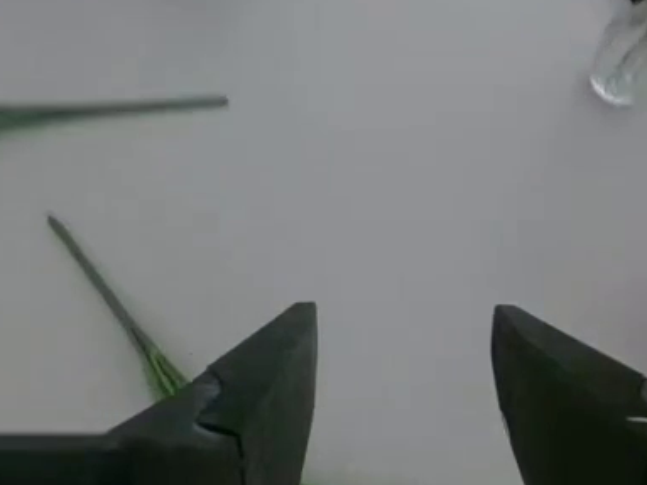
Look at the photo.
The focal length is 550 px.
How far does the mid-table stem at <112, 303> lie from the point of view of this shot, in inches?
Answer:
11.5 in
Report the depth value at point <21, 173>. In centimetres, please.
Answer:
31.9 cm
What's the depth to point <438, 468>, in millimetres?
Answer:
271 mm
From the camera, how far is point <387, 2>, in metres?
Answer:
0.412 m
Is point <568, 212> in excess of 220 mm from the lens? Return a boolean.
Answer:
true
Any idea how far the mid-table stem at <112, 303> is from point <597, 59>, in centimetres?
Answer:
36.8 cm
